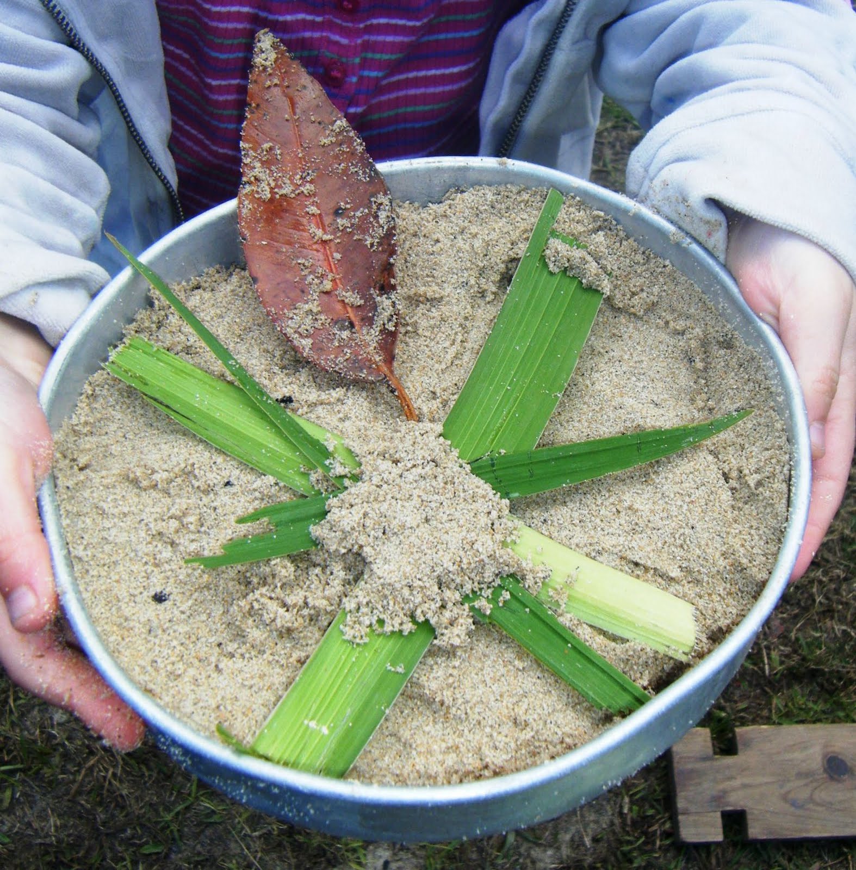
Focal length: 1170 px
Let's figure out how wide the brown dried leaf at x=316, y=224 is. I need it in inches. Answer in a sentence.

The brown dried leaf at x=316, y=224 has a width of 2.1 in.

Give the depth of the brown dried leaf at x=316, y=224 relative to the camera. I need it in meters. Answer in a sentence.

In this image, the depth of the brown dried leaf at x=316, y=224 is roughly 0.418 m.

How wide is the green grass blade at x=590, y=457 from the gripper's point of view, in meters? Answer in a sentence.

The green grass blade at x=590, y=457 is approximately 0.012 m in width.

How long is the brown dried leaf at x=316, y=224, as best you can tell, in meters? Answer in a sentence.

The overall length of the brown dried leaf at x=316, y=224 works out to 0.147 m.

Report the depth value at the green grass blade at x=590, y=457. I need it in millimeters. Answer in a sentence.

Measured from the camera, the green grass blade at x=590, y=457 is 390 mm away.

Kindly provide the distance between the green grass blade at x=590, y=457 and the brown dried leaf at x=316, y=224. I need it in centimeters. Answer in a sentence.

The brown dried leaf at x=316, y=224 lies at a distance from the green grass blade at x=590, y=457 of about 12.8 cm.

